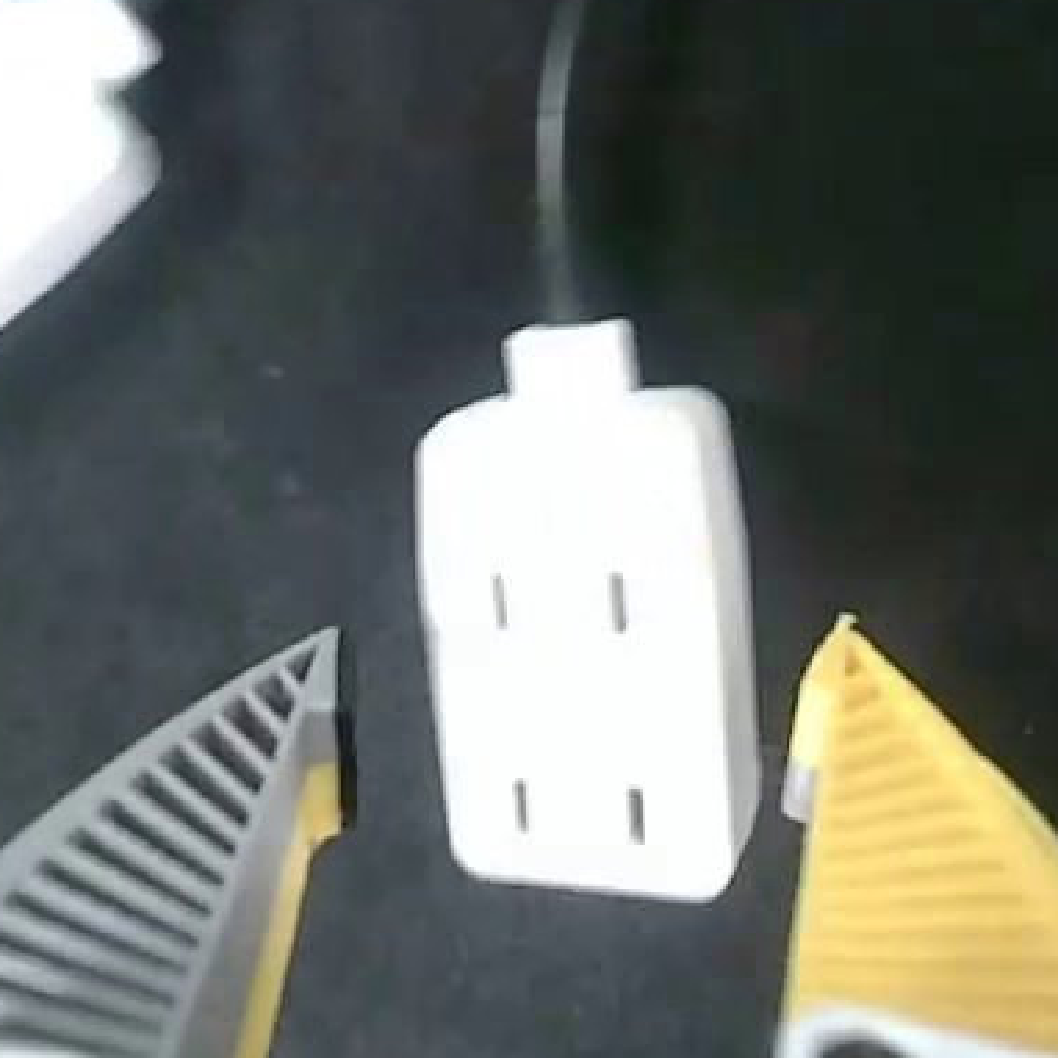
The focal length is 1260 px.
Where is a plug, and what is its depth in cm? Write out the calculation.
Location: (577, 497)
Opposite edges: (569, 327), (601, 891)
Size in the image = sqrt((601 - 569)^2 + (891 - 327)^2) = 565 px
Physical size: about 5.6 cm
Distance = focal length * physical size / size in the image = 1260 * 5.6 / 565 = 12.5 cm
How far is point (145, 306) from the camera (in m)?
0.14
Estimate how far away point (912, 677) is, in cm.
13.9
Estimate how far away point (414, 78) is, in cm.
13.6
